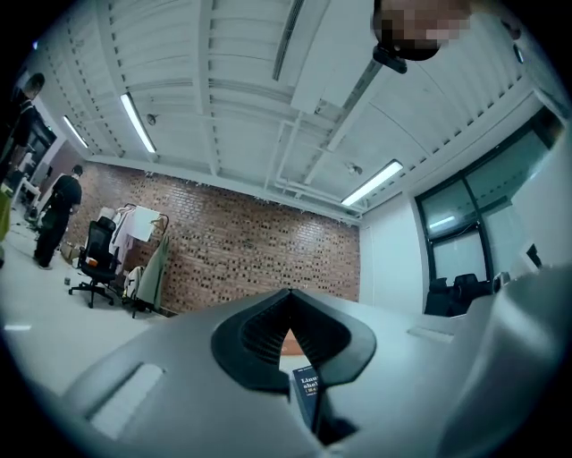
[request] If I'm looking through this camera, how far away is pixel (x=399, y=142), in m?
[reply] approximately 1.371m
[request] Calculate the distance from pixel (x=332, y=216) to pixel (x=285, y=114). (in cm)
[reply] approximately 207.6cm
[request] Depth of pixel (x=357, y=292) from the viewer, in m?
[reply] approximately 2.426m
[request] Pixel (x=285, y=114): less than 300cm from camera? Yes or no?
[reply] yes
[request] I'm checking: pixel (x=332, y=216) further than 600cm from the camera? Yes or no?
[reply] no
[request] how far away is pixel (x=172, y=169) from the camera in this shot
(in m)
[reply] approximately 2.154m
